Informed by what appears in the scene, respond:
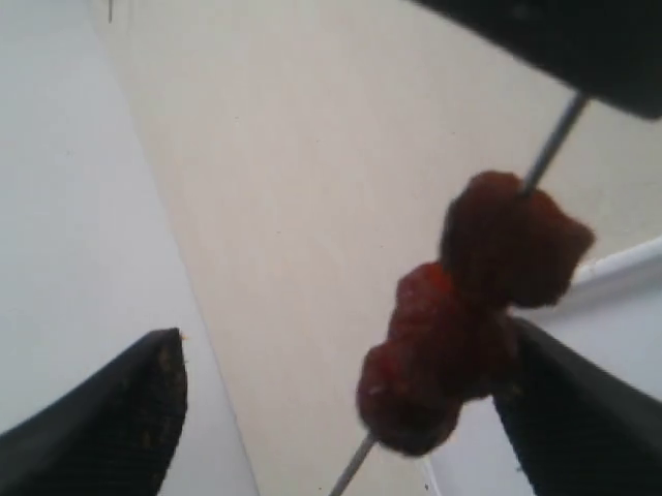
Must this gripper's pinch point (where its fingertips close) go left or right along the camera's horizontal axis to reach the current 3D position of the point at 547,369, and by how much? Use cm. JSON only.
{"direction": "right", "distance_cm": 3.8}

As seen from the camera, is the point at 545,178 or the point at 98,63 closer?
the point at 545,178

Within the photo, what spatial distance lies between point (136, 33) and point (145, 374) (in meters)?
0.534

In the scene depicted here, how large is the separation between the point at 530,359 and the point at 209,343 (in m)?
0.436

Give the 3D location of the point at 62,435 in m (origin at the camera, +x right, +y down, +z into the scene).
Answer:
(-0.039, 0.031, 0.075)

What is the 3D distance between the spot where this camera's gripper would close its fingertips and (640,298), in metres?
0.157

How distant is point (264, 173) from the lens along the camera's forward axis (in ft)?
1.320

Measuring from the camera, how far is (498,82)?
25.0 centimetres

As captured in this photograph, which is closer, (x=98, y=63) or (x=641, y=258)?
(x=641, y=258)

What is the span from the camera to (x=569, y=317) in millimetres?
234

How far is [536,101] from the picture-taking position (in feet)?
0.780

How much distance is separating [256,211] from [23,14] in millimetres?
360

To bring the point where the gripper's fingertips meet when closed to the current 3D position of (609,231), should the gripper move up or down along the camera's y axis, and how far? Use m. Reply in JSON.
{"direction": "up", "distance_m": 0.029}

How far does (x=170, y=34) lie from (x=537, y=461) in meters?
0.494

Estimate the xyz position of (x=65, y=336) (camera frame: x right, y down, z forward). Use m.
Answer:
(-0.216, 0.092, 0.422)

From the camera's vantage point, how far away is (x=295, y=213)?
378 mm

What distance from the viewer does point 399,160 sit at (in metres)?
0.300

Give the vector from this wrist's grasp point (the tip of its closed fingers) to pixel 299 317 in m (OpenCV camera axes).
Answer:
(-0.024, 0.039, 0.267)

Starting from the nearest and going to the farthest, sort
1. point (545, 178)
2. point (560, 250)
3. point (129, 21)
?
point (560, 250) < point (545, 178) < point (129, 21)

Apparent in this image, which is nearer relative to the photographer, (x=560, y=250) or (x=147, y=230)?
(x=560, y=250)

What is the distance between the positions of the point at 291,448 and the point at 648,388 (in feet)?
0.913

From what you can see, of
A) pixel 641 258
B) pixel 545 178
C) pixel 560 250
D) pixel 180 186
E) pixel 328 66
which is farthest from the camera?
pixel 180 186

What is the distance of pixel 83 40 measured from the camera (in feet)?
1.895

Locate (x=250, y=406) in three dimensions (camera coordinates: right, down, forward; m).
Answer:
(-0.069, 0.160, 0.450)

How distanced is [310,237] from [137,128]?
0.999 feet

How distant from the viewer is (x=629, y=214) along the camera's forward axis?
0.702 ft

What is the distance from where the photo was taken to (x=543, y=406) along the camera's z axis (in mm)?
95
